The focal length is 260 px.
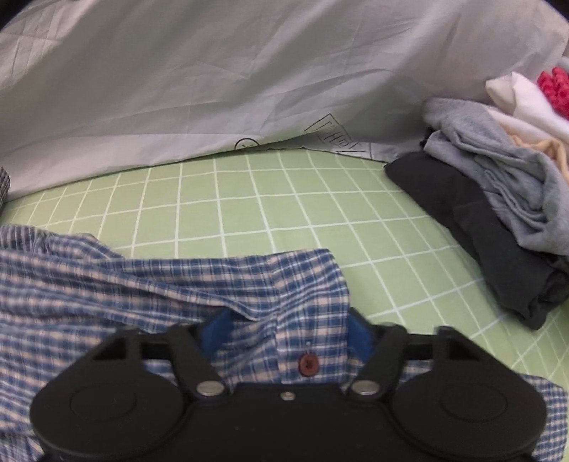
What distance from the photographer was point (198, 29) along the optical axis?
0.569 ft

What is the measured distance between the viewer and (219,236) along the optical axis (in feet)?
0.667

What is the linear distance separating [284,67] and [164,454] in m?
0.289

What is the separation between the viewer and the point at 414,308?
0.592 feet

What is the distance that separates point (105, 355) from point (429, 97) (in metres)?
0.373

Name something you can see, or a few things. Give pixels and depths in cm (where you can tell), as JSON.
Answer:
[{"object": "black garment", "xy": [480, 242], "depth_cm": 19.0}, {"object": "shirt", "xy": [178, 284]}, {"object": "dark red button", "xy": [308, 364]}]

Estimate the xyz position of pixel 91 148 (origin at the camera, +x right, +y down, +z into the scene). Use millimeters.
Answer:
(-224, -112, 222)

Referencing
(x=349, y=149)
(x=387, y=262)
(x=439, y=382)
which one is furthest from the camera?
(x=349, y=149)

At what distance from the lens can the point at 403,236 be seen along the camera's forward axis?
232 millimetres

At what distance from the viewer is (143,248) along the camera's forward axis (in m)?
0.184

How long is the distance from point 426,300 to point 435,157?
164 mm

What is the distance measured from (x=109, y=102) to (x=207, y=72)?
0.108m

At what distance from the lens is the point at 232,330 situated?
5.25 inches

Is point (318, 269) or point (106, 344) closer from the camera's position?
point (106, 344)

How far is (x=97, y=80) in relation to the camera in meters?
0.173

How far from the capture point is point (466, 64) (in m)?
0.221

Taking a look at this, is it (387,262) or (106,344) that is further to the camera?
(387,262)

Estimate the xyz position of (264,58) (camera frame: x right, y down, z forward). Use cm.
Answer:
(-2.7, -18.5, 21.2)
